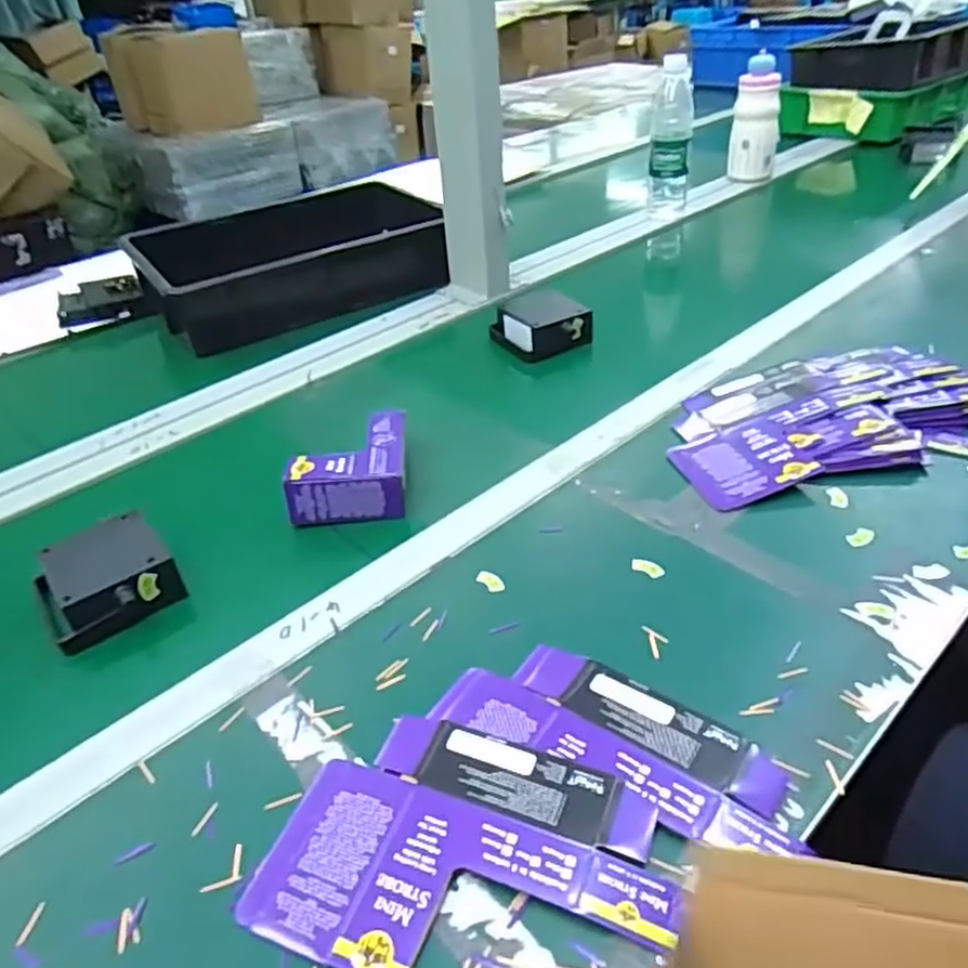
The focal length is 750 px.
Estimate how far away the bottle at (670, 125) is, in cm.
112.9
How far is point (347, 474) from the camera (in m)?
0.635
